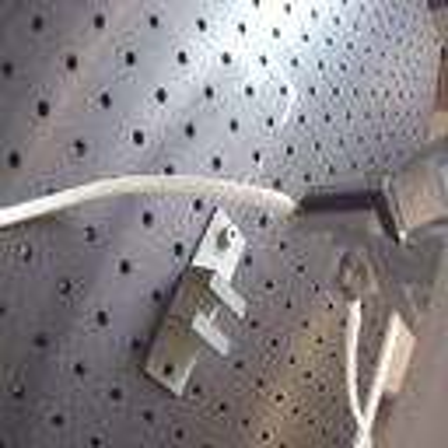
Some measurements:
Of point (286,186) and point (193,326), point (286,186) is lower.
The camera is one hundred ninety millimetres above the table.
